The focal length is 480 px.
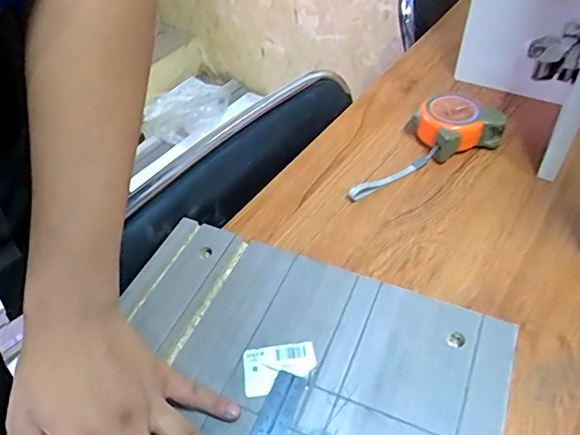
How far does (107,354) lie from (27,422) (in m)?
0.063

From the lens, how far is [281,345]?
0.400 meters

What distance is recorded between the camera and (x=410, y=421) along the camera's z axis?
1.171 feet

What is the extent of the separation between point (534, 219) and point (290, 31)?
3.880 ft

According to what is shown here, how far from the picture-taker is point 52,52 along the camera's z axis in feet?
0.946

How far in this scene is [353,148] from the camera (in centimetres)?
59.3

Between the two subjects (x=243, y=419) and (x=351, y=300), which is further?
(x=351, y=300)

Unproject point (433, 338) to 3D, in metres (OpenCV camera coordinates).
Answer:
(0.120, 0.101, 0.403)

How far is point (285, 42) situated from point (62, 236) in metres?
1.366

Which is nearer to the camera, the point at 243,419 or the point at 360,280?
the point at 243,419

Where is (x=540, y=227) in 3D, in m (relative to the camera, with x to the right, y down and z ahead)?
(0.264, 0.010, 0.508)

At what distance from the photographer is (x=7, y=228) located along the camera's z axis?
1.307ft

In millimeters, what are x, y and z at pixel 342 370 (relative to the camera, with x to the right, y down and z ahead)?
(42, 122, 384)

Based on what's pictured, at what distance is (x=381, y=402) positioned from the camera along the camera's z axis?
367 millimetres

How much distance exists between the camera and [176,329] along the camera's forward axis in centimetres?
42.4

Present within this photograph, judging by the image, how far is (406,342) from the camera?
40.1 cm

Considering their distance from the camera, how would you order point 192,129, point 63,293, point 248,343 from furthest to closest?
point 192,129 > point 248,343 > point 63,293

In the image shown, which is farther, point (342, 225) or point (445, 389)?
point (342, 225)

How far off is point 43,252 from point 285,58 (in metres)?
1.390

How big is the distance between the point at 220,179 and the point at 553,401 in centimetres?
37.6

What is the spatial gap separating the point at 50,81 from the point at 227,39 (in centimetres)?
159.5

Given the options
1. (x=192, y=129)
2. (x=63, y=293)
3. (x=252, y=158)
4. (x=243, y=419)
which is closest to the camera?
(x=63, y=293)

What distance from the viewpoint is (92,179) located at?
1.004 feet
